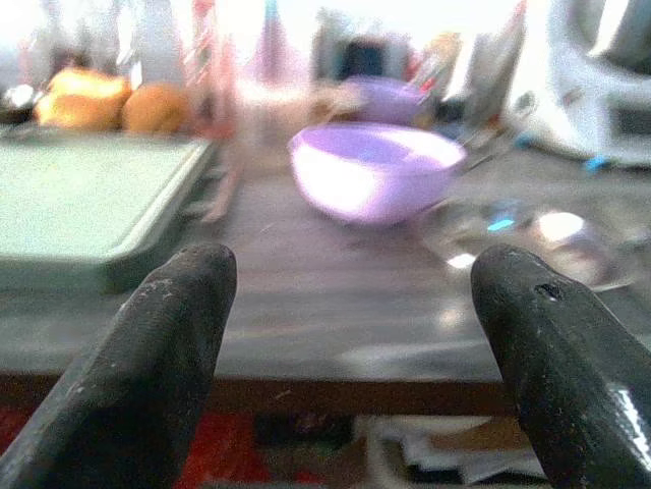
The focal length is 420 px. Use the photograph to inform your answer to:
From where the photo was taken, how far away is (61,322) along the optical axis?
0.22 metres

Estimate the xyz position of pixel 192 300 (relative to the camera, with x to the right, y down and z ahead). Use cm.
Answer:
(-2.4, 1.0, 7.2)

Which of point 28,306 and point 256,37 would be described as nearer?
point 28,306

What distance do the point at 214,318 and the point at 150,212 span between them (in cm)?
23.9

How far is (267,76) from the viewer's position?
1.387 feet

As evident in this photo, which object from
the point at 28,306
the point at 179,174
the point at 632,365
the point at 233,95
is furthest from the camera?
the point at 233,95

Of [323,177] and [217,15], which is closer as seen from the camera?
[323,177]

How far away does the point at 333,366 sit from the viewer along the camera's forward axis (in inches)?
8.43

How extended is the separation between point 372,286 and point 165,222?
0.488 ft

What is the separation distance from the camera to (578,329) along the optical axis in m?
0.06

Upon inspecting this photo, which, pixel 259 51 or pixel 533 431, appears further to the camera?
pixel 259 51

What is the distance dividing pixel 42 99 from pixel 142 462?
24.63 inches

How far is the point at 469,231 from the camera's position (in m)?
0.32

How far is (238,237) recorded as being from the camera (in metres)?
0.31

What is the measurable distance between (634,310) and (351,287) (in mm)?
177

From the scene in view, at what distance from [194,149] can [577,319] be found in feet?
1.43

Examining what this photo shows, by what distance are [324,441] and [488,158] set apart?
698mm

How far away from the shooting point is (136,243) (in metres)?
0.25

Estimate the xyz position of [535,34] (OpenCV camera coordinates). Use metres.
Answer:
(0.306, -0.312, 0.608)

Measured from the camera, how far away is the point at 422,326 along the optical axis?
0.24m

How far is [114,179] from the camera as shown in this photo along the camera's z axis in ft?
1.15

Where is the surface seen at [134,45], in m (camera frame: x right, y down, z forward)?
(-0.290, -0.297, 0.611)

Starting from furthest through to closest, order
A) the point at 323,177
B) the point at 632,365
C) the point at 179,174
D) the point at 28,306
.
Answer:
the point at 179,174
the point at 323,177
the point at 28,306
the point at 632,365
